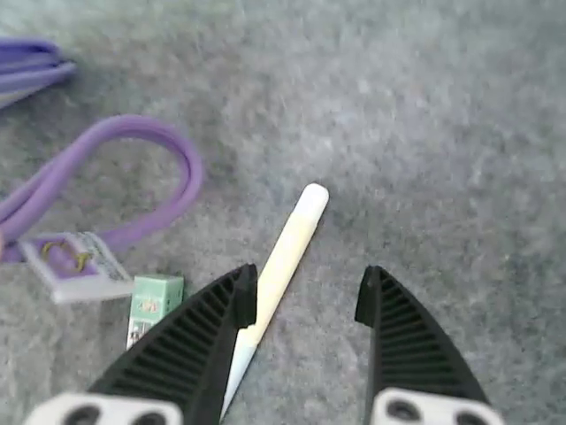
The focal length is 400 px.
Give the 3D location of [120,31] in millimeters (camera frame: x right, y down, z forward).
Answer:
(-87, -92, 203)

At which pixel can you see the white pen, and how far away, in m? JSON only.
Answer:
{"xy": [285, 251], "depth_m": 0.164}

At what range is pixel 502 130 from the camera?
0.526 feet

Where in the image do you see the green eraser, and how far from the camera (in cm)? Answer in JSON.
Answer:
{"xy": [150, 305], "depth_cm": 16.7}

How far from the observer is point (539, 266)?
0.152 meters

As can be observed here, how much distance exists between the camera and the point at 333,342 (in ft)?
0.541

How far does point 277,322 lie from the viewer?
0.171m

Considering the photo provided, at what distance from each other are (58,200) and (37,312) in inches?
2.16

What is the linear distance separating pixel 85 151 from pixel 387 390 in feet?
0.339

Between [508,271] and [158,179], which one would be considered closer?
[508,271]

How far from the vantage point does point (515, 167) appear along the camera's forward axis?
15.8 cm

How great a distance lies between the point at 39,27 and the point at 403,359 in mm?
243

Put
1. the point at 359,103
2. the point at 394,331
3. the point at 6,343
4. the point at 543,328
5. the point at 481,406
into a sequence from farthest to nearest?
the point at 6,343 > the point at 359,103 > the point at 543,328 > the point at 394,331 > the point at 481,406

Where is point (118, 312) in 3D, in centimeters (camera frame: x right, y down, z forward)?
(-8.0, 4.6, 18.5)

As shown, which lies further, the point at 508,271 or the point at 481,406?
the point at 508,271

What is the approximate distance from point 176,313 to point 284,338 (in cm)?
8.0

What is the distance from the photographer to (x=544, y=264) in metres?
0.152

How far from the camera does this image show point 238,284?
4.54 inches

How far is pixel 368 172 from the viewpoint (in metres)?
0.170
